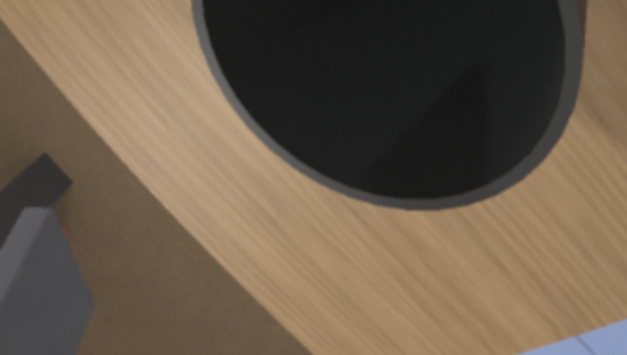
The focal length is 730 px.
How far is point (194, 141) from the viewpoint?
1.108 feet

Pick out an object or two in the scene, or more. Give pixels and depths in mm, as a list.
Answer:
- cup (401, 0): 201 mm

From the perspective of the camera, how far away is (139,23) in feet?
1.015

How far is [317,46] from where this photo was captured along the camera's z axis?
178 mm

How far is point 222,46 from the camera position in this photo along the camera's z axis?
0.157 meters
